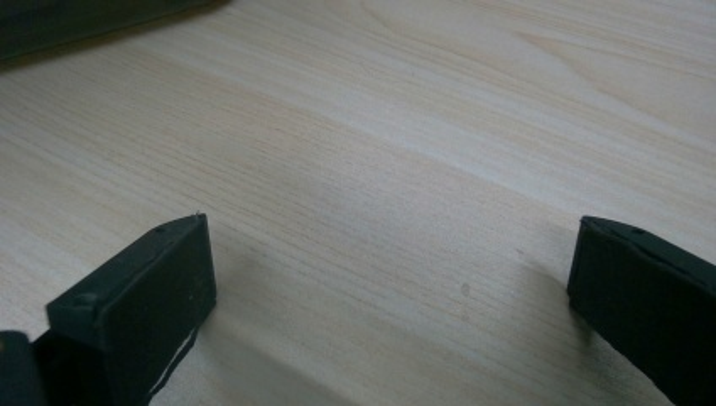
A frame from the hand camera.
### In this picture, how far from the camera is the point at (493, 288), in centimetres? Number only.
9.8

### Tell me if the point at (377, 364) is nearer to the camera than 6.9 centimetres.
No.

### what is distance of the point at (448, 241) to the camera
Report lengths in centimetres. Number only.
10.4

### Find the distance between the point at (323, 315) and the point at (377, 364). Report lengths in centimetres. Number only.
1.8

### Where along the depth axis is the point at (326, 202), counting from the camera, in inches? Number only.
4.3

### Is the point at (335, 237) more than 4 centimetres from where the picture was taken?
Yes.

